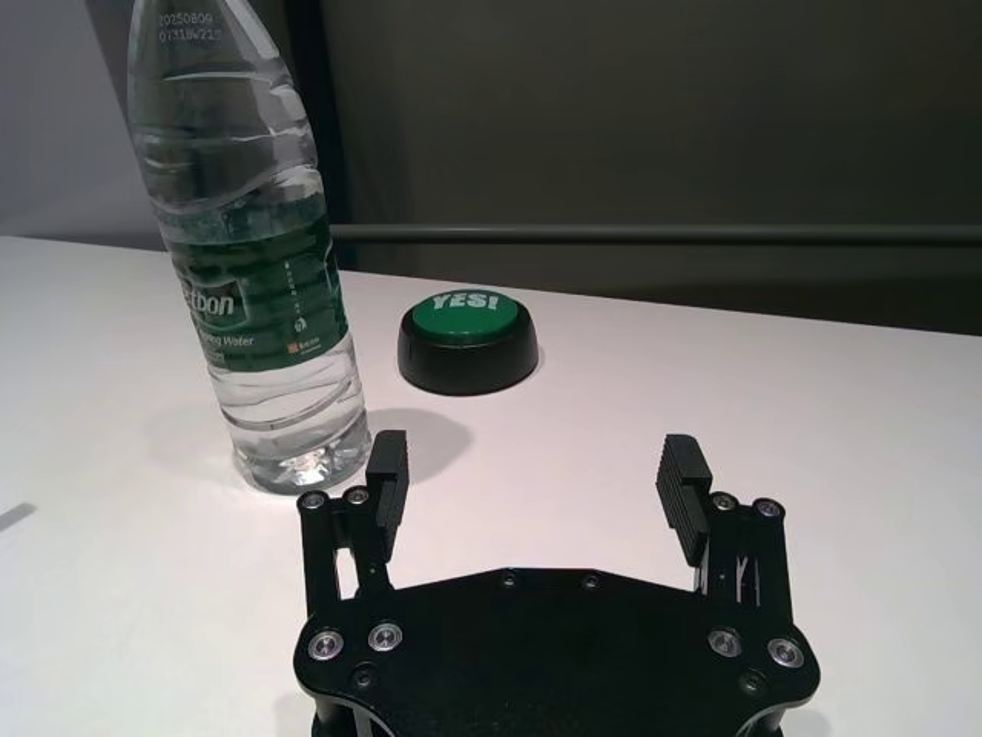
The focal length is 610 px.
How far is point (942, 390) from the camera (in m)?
0.339
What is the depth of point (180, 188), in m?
0.209
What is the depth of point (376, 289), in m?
0.503
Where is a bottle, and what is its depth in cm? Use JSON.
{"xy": [220, 129], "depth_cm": 20.5}
